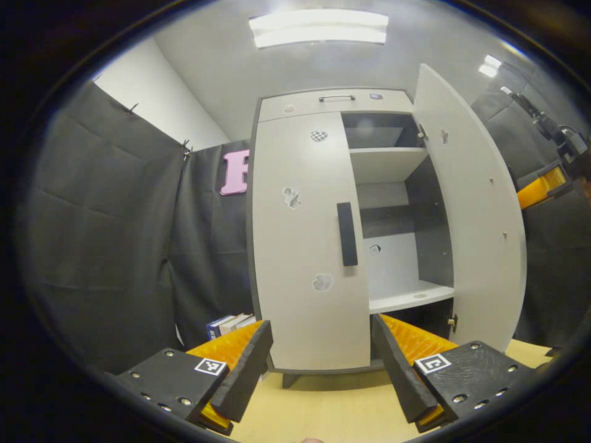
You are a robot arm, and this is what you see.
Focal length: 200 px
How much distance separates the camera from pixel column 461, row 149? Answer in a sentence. The distance from the camera to pixel column 461, row 149 is 295mm.
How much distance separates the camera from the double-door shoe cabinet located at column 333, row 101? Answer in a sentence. The distance from the camera to the double-door shoe cabinet located at column 333, row 101 is 535mm.
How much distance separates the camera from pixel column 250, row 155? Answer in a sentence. The distance from the camera to pixel column 250, row 155 is 540mm.
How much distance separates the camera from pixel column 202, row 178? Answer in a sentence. The distance from the camera to pixel column 202, row 178 is 1228mm.
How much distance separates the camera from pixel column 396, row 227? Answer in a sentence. The distance from the camera to pixel column 396, row 227 is 688mm.
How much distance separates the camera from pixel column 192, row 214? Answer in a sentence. The distance from the camera to pixel column 192, row 214 is 1142mm.
